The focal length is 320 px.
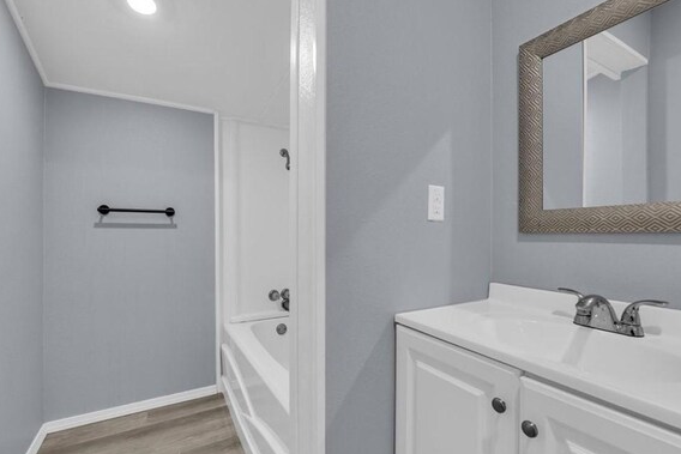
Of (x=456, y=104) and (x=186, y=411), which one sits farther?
(x=186, y=411)

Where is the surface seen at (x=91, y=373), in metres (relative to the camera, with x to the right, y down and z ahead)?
(-1.64, 0.97, 2.12)

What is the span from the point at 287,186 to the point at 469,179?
6.06 feet

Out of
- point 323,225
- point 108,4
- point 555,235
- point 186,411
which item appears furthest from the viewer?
point 186,411

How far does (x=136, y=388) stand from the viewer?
2.24 m

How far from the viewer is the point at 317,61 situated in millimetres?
891

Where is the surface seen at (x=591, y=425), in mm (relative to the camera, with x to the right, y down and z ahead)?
(439, 347, 540)

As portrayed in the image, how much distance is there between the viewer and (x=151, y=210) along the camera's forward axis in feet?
7.53

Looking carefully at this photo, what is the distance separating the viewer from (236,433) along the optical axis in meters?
1.97

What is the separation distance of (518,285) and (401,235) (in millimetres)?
539

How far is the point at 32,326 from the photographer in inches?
71.7

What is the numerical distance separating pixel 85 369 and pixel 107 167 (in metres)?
1.35

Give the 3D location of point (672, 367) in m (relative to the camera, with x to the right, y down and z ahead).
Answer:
(0.76, 0.32, 0.71)

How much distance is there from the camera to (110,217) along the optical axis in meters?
2.20

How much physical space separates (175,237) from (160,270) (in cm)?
25

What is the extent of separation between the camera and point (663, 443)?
0.46 metres

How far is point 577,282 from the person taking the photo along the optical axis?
1030 millimetres

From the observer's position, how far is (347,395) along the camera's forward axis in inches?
36.5

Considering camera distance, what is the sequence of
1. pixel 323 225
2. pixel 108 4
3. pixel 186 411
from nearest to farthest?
1. pixel 323 225
2. pixel 108 4
3. pixel 186 411

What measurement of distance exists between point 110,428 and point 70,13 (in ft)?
7.63

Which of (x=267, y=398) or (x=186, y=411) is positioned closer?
(x=267, y=398)

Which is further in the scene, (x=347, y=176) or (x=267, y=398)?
(x=267, y=398)

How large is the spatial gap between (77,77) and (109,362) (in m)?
1.84
